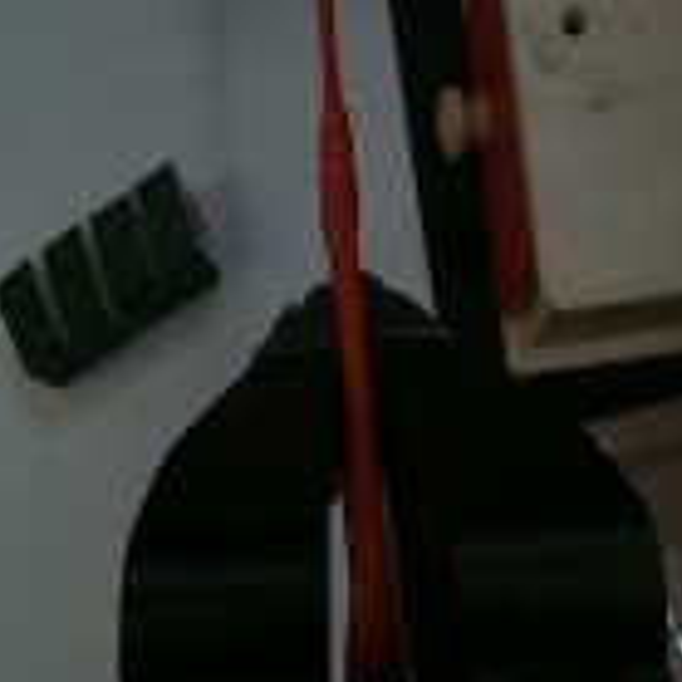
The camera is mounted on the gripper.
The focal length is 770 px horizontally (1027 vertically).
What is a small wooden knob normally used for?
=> Pulling or lifting something by hand
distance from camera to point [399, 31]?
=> about 15.0 in
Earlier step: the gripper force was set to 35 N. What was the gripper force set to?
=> The gripper force was set to 35 N.
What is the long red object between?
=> Jaws
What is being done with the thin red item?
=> Holding
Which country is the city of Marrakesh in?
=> Morocco
